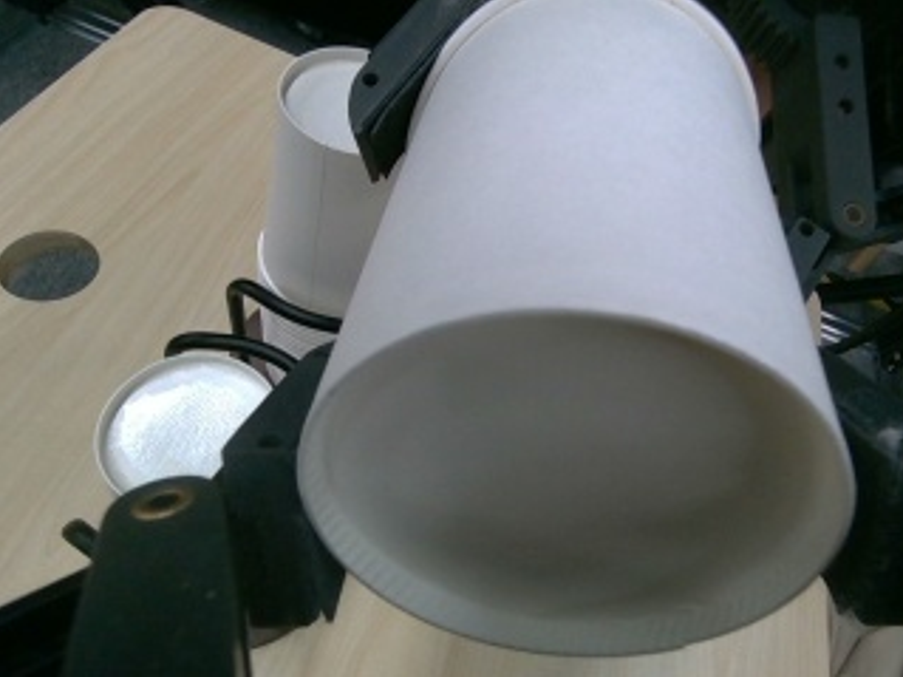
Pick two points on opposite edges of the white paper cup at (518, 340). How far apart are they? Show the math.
Real size: about 5.5 cm
Edge pixels: (317, 393), (791, 269)
Apparent size = sqrt((791 - 317)^2 + (393 - 269)^2) = 490 px
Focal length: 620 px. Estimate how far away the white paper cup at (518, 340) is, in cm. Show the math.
Distance from the camera = focal length * real size / apparent size = 620 * 5.5 / 490 = 7.0 cm
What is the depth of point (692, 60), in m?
0.089
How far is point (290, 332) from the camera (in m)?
0.278
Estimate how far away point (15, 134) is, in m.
0.390
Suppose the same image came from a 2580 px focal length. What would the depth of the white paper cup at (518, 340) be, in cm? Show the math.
Distance from the camera = focal length * real size / apparent size = 2580 * 5.5 / 490 = 29.0 cm
